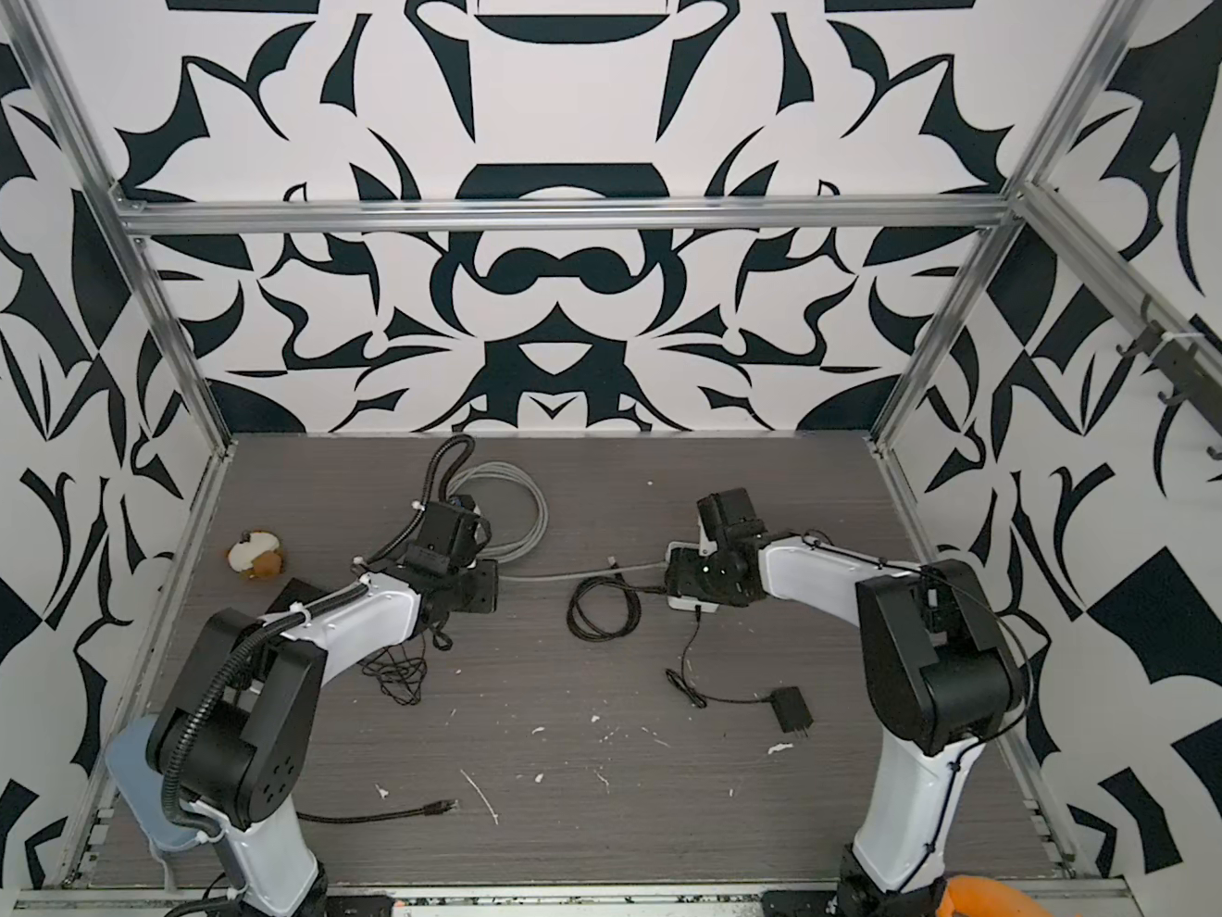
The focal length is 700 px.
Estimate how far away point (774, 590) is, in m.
0.740
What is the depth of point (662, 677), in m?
0.944
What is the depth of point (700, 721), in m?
0.913
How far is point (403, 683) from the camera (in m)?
0.935
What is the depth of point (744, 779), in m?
0.863
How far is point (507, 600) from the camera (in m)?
1.030
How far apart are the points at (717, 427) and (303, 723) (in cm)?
98.3
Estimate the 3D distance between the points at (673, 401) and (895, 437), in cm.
40.9
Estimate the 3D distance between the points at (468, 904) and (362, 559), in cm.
40.6
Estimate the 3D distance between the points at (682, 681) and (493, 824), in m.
0.304
